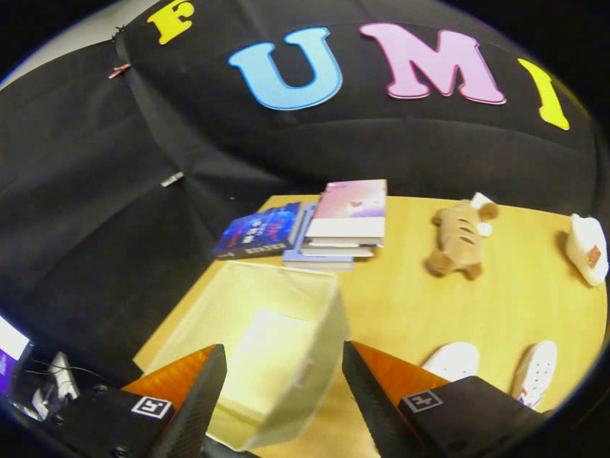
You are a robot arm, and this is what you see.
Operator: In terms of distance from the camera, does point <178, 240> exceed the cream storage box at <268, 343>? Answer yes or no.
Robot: Yes
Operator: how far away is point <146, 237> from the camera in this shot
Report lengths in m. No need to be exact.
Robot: 0.85 m
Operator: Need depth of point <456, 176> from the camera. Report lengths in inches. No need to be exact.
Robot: 24 in
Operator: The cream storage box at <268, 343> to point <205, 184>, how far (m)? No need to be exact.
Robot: 0.88 m
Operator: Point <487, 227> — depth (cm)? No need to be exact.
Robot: 45 cm
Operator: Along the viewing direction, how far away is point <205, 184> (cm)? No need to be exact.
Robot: 102 cm
